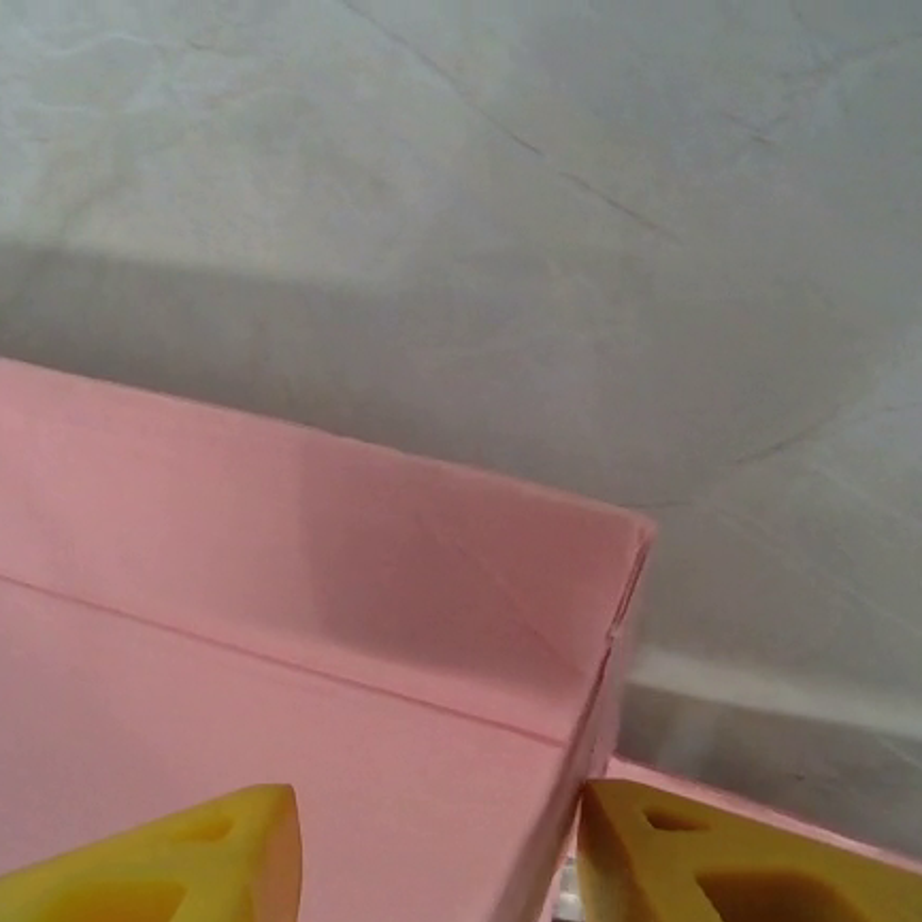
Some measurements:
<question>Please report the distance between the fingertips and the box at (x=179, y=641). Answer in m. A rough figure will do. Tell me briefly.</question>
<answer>The Euclidean distance from the gripper fingertips to the box at (x=179, y=641) is 0.06m.</answer>
